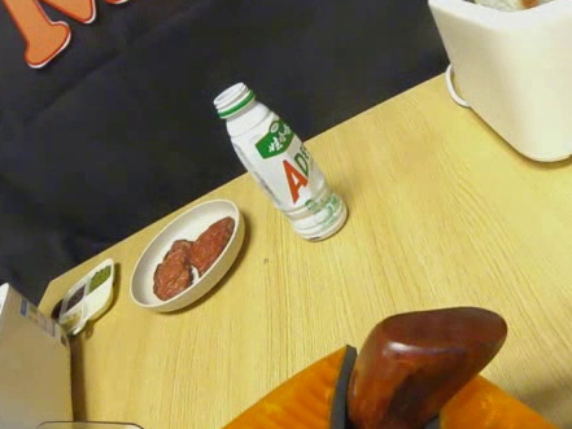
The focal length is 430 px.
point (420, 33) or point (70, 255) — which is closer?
point (420, 33)

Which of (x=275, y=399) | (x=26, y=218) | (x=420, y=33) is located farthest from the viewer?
(x=26, y=218)

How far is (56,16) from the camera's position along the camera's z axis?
1.961 ft

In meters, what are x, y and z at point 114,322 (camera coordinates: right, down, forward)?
(-0.270, 0.189, 0.587)

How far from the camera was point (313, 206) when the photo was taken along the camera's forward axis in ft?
1.403

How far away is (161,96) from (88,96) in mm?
153

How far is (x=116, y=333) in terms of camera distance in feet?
1.829

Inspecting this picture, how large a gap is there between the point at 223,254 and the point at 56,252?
700 millimetres

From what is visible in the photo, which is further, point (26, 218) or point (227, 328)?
point (26, 218)

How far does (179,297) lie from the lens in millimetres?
483

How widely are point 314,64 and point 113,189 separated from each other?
51.5cm

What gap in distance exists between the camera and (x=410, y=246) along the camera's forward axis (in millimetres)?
369

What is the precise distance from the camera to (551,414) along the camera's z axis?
0.604 ft

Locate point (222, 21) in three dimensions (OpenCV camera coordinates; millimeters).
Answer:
(-121, -355, 620)

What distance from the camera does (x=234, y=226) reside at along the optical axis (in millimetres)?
571

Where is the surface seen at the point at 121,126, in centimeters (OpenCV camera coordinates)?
(-32.7, -18.0, 74.9)

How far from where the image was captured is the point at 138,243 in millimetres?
772

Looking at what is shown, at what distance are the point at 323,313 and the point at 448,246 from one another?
5.15 inches

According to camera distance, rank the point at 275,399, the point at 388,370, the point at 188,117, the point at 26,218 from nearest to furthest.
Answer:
1. the point at 388,370
2. the point at 275,399
3. the point at 188,117
4. the point at 26,218

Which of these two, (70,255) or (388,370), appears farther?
(70,255)

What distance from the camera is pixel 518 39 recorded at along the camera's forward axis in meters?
0.249

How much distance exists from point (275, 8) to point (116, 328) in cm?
61.6

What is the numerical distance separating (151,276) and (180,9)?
0.481 meters
